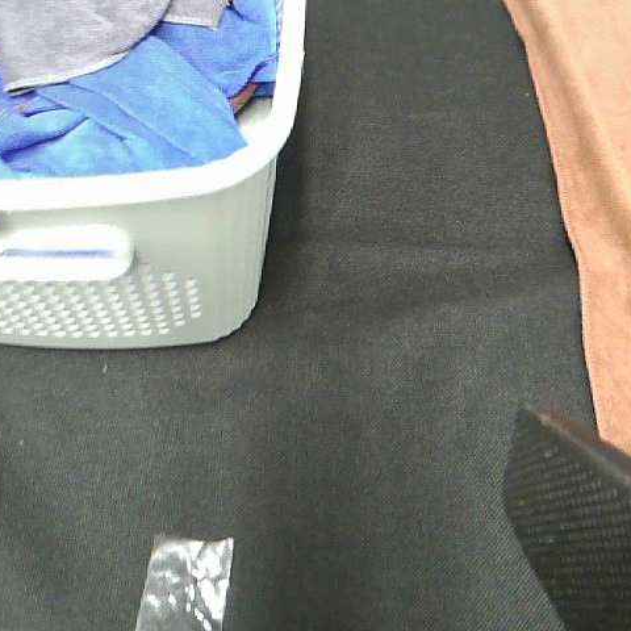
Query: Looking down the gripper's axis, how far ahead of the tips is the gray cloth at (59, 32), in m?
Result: 0.382
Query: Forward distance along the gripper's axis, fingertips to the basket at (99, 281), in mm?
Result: 197
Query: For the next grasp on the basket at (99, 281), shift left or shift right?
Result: left
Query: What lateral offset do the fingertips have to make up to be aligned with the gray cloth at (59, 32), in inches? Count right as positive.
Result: -5.0
